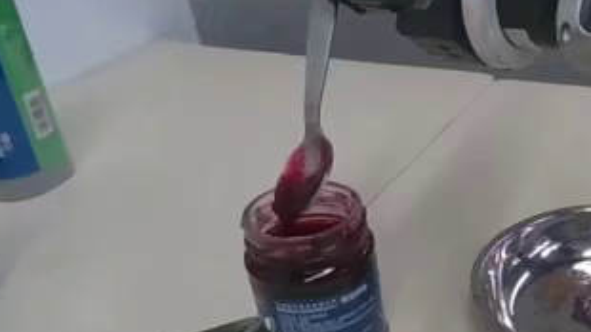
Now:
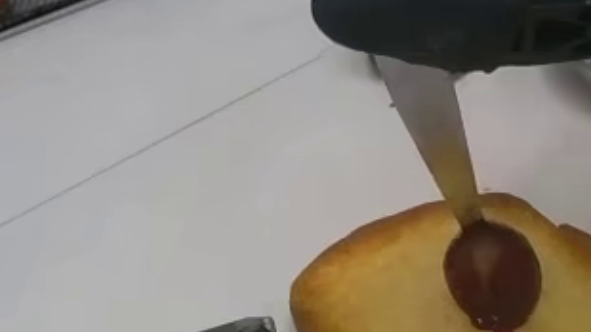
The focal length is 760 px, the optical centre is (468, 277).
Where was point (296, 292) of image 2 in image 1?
out of view
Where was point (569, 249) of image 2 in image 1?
out of view
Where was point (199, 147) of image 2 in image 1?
out of view
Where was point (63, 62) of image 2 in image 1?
out of view
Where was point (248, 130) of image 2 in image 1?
out of view
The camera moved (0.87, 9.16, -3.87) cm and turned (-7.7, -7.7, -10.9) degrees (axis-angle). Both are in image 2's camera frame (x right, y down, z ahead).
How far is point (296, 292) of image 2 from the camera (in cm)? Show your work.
Same point in image 1: out of view, so can't triangulate
Estimated depth ~ 25.1 cm
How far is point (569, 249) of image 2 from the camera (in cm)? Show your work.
Same point in image 1: out of view, so can't triangulate
Estimated depth ~ 26.6 cm
